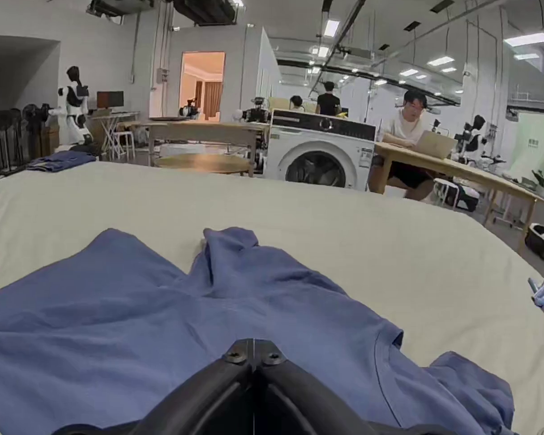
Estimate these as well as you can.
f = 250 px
Is it more than 30cm from the camera to the surface at (x=455, y=225)? Write 1 for yes and 0 for no. 1
Compute the norm of the vector from the surface at (x=42, y=124) to the surface at (x=455, y=225). approx. 516cm
Please verify whether the lens is less than 30cm from the surface at (x=472, y=289). Write 1 for yes and 0 for no. 0
What distance separates the surface at (x=449, y=61) from the surface at (x=327, y=368)? approx. 863cm
Which of the surface at (x=449, y=61) and the surface at (x=42, y=124) is the camera farther from? the surface at (x=449, y=61)
Measure how far the surface at (x=472, y=289) and the surface at (x=134, y=222) are from each other. approx. 68cm
